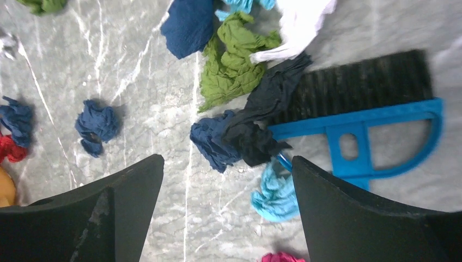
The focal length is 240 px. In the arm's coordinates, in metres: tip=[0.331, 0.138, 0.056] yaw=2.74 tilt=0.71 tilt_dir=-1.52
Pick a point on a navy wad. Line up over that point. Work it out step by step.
Navy wad: pixel (213, 138)
Where the gripper would land: (236, 150)
Error right in the picture ≈ -0.019 m
Error up in the picture ≈ 0.005 m
Picture right, in the arm's axes = (cos(yaw), sin(yaw)) = (cos(2.74), sin(2.74)) = (-0.920, 0.391)
Picture up, in the arm's axes = (-sin(yaw), cos(yaw)) = (-0.391, -0.920)
Move = error right × picture right + error up × picture up = -0.019 × (-0.920, 0.391) + 0.005 × (-0.391, -0.920) = (0.016, -0.012) m
New position = tip + move = (0.331, 0.138) + (0.016, -0.012) = (0.347, 0.126) m
Distance to move = √(0.016² + (-0.012)²) = 0.02000 m
Lined up before moving (within 0.02 m)? 0.02000 ≥ 0.02, so no
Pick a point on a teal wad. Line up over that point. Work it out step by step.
Teal wad: pixel (275, 197)
Where the gripper would land: (236, 150)
Error right in the picture ≈ 0.027 m
Error up in the picture ≈ -0.035 m
Picture right, in the arm's axes = (cos(yaw), sin(yaw)) = (cos(2.74), sin(2.74)) = (-0.920, 0.391)
Picture up, in the arm's axes = (-sin(yaw), cos(yaw)) = (-0.391, -0.920)
Move = error right × picture right + error up × picture up = 0.027 × (-0.920, 0.391) + (-0.035) × (-0.391, -0.920) = (-0.011, 0.043) m
New position = tip + move = (0.331, 0.138) + (-0.011, 0.043) = (0.320, 0.181) m
Distance to move = √((-0.011)² + 0.043²) = 0.044 m
Lined up before moving (within 0.02 m)? 0.044 ≥ 0.02, so no
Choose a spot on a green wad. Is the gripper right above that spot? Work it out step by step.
Green wad: pixel (234, 60)
Where the gripper would land: (236, 150)
Error right in the picture ≈ -0.004 m
Error up in the picture ≈ 0.061 m
Picture right, in the arm's axes = (cos(yaw), sin(yaw)) = (cos(2.74), sin(2.74)) = (-0.920, 0.391)
Picture up, in the arm's axes = (-sin(yaw), cos(yaw)) = (-0.391, -0.920)
Move = error right × picture right + error up × picture up = -0.004 × (-0.920, 0.391) + 0.061 × (-0.391, -0.920) = (-0.020, -0.058) m
New position = tip + move = (0.331, 0.138) + (-0.020, -0.058) = (0.311, 0.080) m
Distance to move = √((-0.020)² + (-0.058)²) = 0.061 m
Lined up (within 0.02 m)? 0.061 ≥ 0.02, so no
